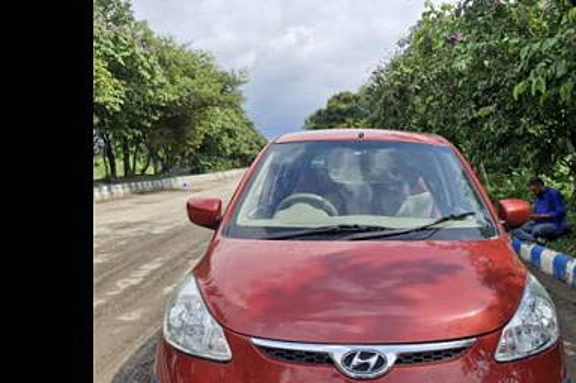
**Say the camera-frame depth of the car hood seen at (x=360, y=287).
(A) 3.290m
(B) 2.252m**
(B) 2.252m

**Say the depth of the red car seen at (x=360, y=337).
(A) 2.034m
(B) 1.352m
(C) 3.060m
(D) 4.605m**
(A) 2.034m

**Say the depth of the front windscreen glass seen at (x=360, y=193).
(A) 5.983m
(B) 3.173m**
(B) 3.173m

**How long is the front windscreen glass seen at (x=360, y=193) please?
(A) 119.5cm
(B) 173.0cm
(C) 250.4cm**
(A) 119.5cm

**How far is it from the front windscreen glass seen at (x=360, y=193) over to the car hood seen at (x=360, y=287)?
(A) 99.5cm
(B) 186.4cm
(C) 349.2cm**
(A) 99.5cm

